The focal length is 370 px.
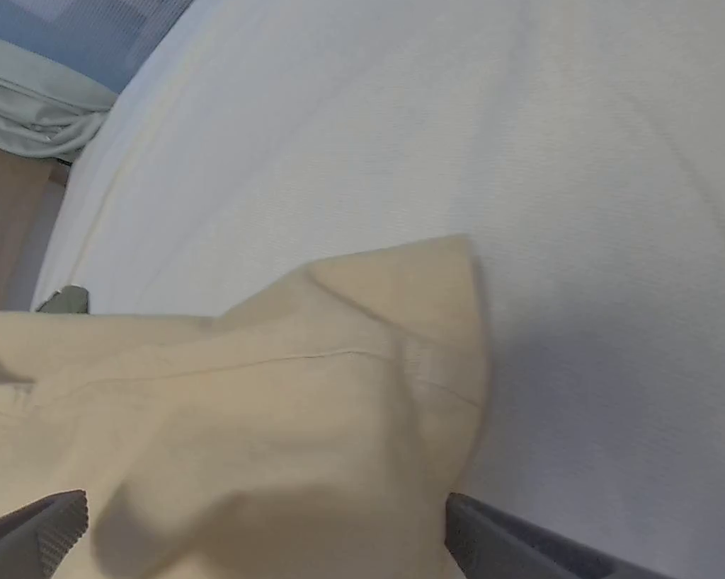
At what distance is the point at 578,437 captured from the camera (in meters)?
0.092

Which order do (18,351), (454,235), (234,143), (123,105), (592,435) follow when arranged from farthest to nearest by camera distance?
(123,105) > (234,143) > (18,351) > (454,235) > (592,435)

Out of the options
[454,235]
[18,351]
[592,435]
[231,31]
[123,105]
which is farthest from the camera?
[123,105]

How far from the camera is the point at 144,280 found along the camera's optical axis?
28.9 centimetres

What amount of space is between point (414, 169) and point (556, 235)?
6.5 centimetres

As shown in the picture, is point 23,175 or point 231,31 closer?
point 231,31

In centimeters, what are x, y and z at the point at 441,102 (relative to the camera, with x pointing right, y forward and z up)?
(3.7, 15.7, 8.1)

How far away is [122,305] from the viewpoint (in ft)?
0.998

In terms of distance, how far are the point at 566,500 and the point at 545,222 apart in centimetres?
8.0

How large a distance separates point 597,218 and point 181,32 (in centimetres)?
87.7

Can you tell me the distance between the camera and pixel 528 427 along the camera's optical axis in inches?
3.97

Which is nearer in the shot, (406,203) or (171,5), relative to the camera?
(406,203)

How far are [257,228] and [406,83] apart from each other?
112 mm

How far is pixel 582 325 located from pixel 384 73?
0.509 ft

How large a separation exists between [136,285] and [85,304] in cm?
16.5

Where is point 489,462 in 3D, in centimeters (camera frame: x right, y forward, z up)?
(3.9, 10.2, -4.9)

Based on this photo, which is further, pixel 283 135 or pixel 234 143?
pixel 234 143

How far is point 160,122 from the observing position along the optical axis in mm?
434

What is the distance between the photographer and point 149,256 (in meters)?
0.299

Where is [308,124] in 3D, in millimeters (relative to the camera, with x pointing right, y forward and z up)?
(-29, 211, 98)

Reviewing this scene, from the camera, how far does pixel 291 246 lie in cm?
18.4

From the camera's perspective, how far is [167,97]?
461 millimetres

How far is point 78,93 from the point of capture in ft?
2.821
